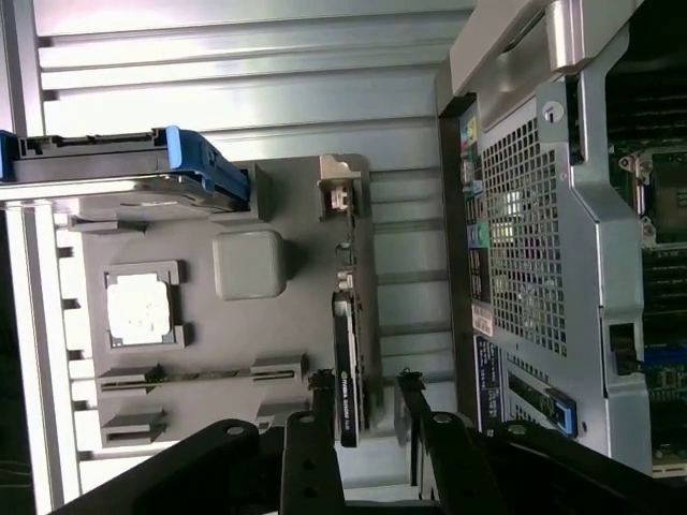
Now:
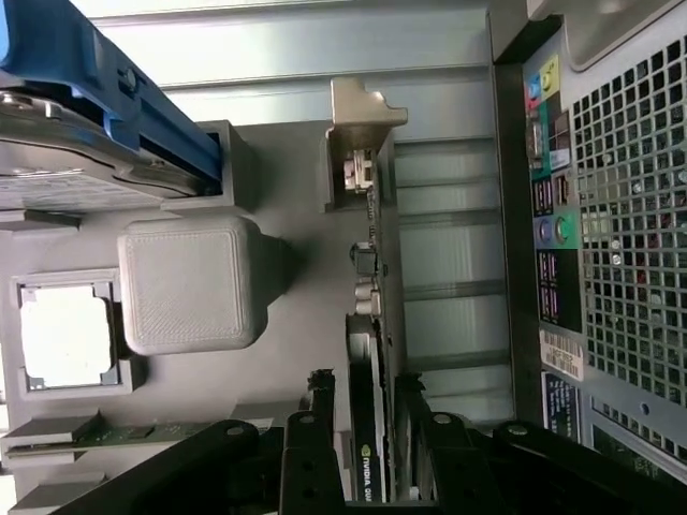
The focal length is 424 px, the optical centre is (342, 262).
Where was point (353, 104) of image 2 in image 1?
[331, 168]
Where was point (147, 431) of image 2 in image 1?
[195, 375]
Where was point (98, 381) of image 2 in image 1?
[160, 340]
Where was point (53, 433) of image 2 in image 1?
[131, 375]
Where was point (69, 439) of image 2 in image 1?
[142, 379]
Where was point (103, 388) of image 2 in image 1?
[163, 345]
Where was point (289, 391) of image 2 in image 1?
[292, 349]
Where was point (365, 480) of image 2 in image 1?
[343, 393]
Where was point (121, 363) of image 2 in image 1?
[176, 328]
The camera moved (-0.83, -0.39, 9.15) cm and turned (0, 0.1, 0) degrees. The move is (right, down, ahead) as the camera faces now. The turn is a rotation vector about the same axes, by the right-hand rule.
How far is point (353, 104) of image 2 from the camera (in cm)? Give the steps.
Same point in image 1: (331, 168)
Lens distortion: small
Corrected for the turn = (331, 168) rotated by (0, -0.1, 0) degrees = (330, 168)
Disparity in y = 168 - 104 = 64 px
Pixels from centre = 168 - 262 = -94 px
Depth = (focal length × move down - pixels from centre × move ahead) / disparity = (424 × (-0.39) - (-94) × 9.15) / 64 = (-165.36 - (-860.1)) / 64 = 694.74 / 64 = 10.9 cm
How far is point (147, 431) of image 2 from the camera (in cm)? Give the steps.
Same point in image 1: (195, 375)
Lens distortion: small
Corrected for the turn = (195, 375) rotated by (0, -0.1, 0) degrees = (194, 375)
Disparity in y = 375 - 431 = -56 px
Pixels from centre = 375 - 262 = 113 px
Depth = (focal length × move down - pixels from centre × move ahead) / disparity = (424 × (-0.39) - 113 × 9.15) / (-56) = (-165.36 - 1033.95) / (-56) = -1199.31 / (-56) = 21.4 cm
